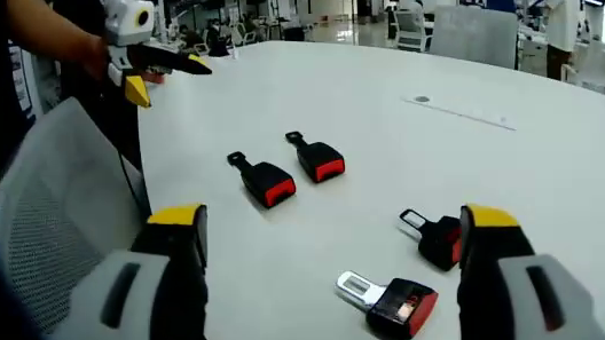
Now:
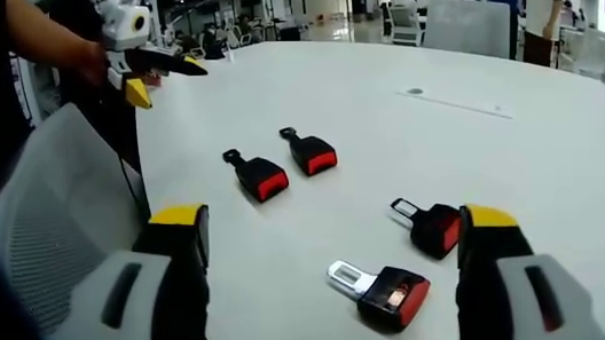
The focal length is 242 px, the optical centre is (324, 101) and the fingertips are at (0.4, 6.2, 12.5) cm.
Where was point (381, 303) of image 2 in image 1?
[391, 314]
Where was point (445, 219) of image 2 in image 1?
[453, 231]
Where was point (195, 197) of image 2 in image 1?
[199, 200]
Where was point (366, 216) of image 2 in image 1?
[373, 227]
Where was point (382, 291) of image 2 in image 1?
[391, 302]
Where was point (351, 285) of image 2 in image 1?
[360, 296]
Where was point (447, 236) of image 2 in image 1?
[455, 248]
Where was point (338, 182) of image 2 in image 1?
[346, 190]
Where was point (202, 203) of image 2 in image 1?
[200, 203]
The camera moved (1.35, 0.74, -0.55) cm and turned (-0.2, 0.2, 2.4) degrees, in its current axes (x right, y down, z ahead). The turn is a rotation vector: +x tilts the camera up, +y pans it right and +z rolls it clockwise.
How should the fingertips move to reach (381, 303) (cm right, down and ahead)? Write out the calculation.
In image 1: (391, 314)
Lens distortion: too large to triangulate
Depth ≈ 12.8 cm
Right of the camera ≈ 4.3 cm
Down from the camera ≈ 15.0 cm
Offset = (right, down, depth) - fingertips = (4.3, 15.0, 12.8) - (0.4, 6.2, 12.5) = (3.9, 8.8, 0.3) cm
Is that point where the fingertips would close? no
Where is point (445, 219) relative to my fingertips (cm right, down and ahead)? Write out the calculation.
In image 1: (453, 231)
Lens distortion: too large to triangulate
Depth ≈ 19.1 cm
Right of the camera ≈ 11.6 cm
Down from the camera ≈ 11.3 cm
Offset = (right, down, depth) - fingertips = (11.6, 11.3, 19.1) - (0.4, 6.2, 12.5) = (11.2, 5.1, 6.6) cm
Is that point where the fingertips would close? no
